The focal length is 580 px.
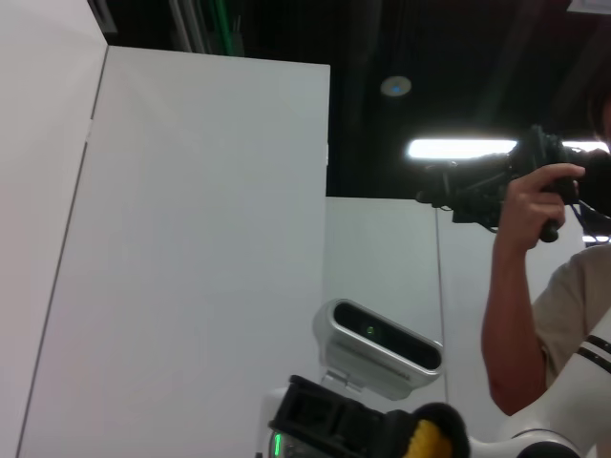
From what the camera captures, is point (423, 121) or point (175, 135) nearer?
point (175, 135)

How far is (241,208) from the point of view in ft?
3.05

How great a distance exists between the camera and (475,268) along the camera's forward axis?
1583mm

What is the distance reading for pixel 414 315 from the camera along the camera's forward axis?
153.1 centimetres

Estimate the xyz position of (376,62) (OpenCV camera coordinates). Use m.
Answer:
(0.544, -1.191, 4.102)

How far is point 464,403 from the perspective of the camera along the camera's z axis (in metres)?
1.43

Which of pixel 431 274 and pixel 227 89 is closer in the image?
pixel 227 89

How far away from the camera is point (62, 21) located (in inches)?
34.67

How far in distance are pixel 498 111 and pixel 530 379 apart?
3961mm

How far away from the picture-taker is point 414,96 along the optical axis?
4396 mm

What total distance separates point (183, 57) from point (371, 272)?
798 millimetres

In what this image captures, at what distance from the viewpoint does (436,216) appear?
1.66 m

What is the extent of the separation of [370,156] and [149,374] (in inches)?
171.13

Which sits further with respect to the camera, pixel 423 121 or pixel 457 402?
pixel 423 121

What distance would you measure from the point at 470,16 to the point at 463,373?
269.0cm

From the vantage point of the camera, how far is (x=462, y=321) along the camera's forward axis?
1520mm

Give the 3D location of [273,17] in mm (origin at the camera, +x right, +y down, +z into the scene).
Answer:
(-159, -1333, 3637)
